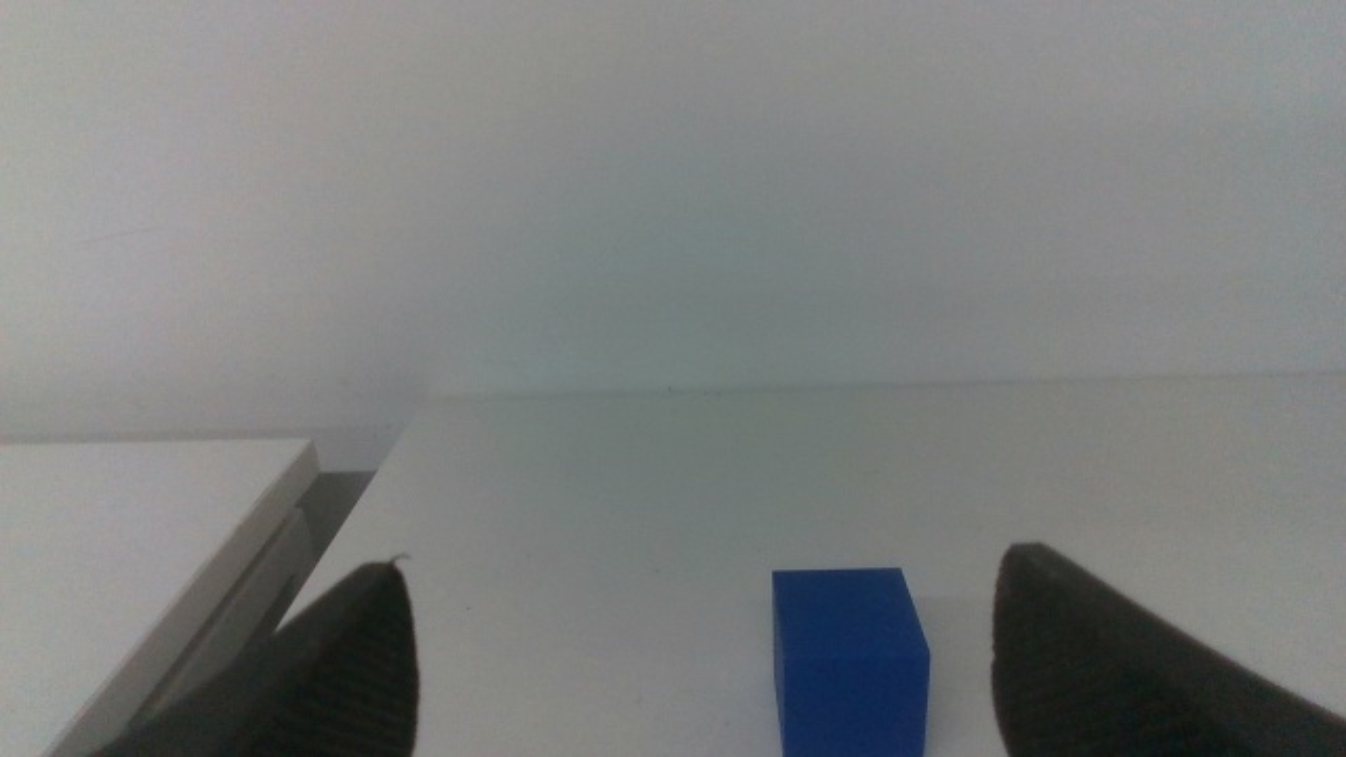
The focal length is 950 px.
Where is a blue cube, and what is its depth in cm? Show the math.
Position in the image: (852, 652)
Opposite edges: (774, 665), (928, 661)
Span in the image = sqrt((928 - 774)^2 + (665 - 661)^2) = 154 px
True span ≈ 5.0 cm
Depth = focal length * true span / span in the image = 950 * 5.0 / 154 = 30.8 cm
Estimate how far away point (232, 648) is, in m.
0.503
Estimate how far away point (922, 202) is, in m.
0.589
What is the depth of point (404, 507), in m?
0.529
